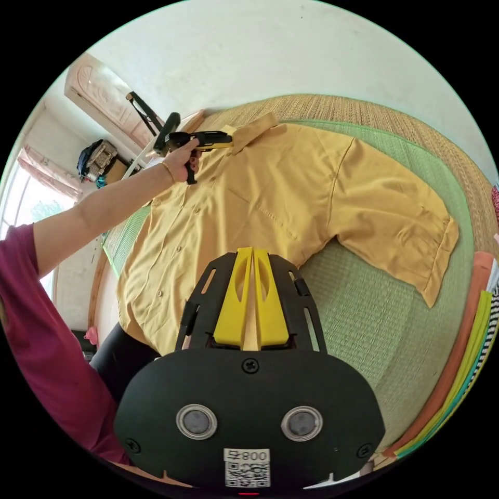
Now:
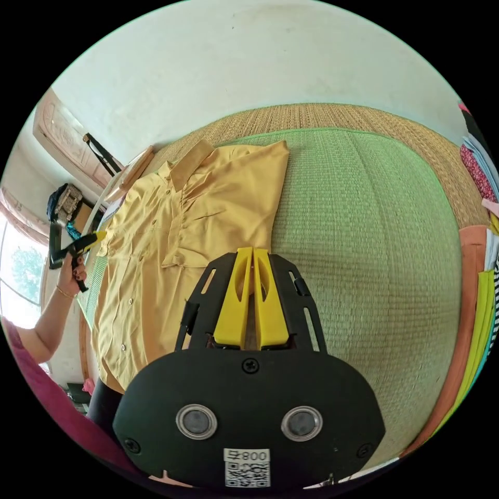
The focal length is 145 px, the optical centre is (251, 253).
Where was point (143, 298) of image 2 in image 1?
[198, 246]
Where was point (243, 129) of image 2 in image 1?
[306, 111]
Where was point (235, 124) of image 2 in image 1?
[297, 104]
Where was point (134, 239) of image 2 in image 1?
[187, 192]
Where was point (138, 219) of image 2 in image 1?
hidden
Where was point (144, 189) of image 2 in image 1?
hidden
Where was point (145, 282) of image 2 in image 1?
[201, 231]
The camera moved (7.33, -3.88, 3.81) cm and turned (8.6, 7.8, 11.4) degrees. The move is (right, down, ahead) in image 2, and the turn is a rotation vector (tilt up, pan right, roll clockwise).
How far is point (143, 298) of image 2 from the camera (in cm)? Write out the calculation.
Match in image 1: (198, 246)
Lens distortion: too large to triangulate
Depth by eye ~ 25.1 cm
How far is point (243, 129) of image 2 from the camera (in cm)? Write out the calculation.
Match in image 1: (306, 111)
Lens distortion: too large to triangulate
Depth by eye ~ 38.5 cm
